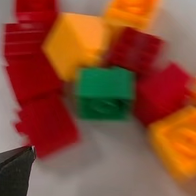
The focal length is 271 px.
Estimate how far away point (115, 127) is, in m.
0.17
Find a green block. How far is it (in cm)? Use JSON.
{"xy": [104, 90], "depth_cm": 14.4}
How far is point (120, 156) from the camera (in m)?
0.16
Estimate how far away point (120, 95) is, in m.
0.14
